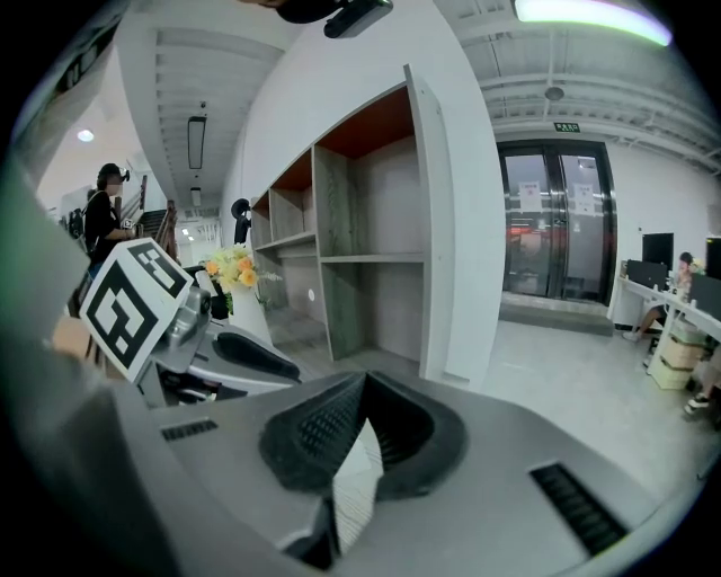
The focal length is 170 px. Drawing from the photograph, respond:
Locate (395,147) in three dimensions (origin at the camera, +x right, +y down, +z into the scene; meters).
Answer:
(0.071, -0.317, 0.316)

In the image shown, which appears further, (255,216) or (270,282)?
(270,282)

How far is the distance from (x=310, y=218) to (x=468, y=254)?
53.5 cm

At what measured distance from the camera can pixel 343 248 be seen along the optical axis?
1.359 ft

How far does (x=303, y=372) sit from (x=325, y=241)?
28.6cm

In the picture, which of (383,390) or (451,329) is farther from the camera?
(451,329)

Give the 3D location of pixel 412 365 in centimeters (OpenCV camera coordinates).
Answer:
(12.1, 19.7, 39.7)

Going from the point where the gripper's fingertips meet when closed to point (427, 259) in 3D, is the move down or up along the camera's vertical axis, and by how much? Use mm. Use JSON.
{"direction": "up", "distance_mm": 88}

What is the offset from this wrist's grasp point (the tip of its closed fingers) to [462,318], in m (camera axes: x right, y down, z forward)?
(0.201, 0.008, 0.202)

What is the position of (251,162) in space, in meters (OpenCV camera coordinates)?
(-0.908, -1.006, 1.039)

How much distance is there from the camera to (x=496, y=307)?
263 millimetres

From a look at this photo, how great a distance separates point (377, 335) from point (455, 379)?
9.34 inches

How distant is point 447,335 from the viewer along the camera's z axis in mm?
309

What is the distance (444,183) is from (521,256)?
2635mm

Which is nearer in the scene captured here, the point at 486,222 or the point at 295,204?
the point at 486,222

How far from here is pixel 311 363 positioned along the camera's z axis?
43.8 centimetres

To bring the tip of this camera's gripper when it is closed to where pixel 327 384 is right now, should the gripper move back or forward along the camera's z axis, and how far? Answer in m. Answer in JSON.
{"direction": "back", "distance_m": 0.021}

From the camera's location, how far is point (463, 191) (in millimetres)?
260

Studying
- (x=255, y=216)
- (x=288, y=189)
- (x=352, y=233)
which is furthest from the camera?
(x=255, y=216)

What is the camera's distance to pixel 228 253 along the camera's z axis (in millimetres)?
368

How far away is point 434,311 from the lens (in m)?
0.23

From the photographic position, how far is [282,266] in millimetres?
857

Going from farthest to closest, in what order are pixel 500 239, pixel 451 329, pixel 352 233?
pixel 352 233, pixel 451 329, pixel 500 239

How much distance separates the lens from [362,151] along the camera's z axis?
1.168 feet

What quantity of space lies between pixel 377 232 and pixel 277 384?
0.37 metres

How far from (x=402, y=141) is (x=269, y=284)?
879 mm

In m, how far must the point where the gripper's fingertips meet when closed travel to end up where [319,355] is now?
0.41
